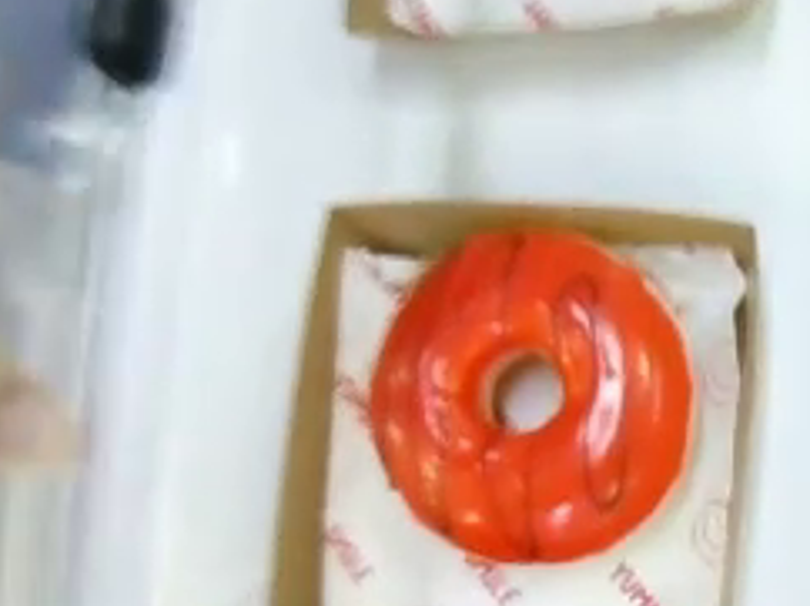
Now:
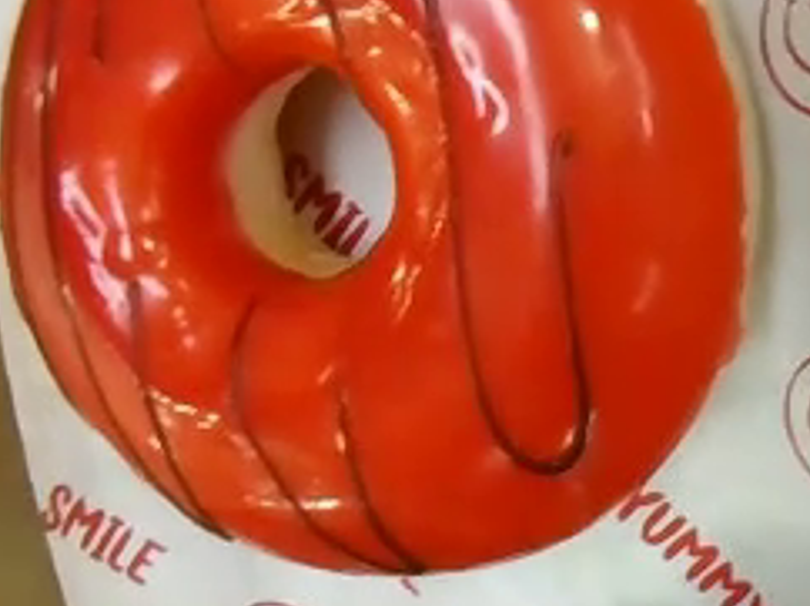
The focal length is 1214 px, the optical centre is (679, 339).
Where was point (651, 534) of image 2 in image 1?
[624, 587]
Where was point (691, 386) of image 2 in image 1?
[658, 491]
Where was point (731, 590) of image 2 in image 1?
out of view
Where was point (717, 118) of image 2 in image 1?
[682, 393]
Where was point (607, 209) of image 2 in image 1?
[640, 415]
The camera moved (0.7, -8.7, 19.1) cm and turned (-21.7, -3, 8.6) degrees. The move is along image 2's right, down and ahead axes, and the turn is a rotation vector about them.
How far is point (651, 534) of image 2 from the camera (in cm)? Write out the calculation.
Match in image 1: (624, 587)
Lens distortion: small
With the camera's turn undone = (624, 587) rotated by (21.7, 3, -8.6) degrees = (691, 124)
Parallax in y = 124 - 534 = -410 px
Pixels from centre = 124 - 339 = -215 px
Depth = (focal length · move down - pixels from centre · move ahead) / parallax = (1214 · (-8.7) - (-215) · 19.1) / (-410) = (-10561.8 - (-4106.5)) / (-410) = -6455.3 / (-410) = 15.7 cm
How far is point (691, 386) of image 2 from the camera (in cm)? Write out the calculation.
Match in image 1: (658, 491)
Lens distortion: small
With the camera's turn undone = (658, 491) rotated by (21.7, 3, -8.6) degrees = (710, 22)
Parallax in y = 22 - 386 = -364 px
Pixels from centre = 22 - 339 = -317 px
Depth = (focal length · move down - pixels from centre · move ahead) / parallax = (1214 · (-8.7) - (-317) · 19.1) / (-364) = (-10561.8 - (-6054.7)) / (-364) = -4507.1 / (-364) = 12.4 cm
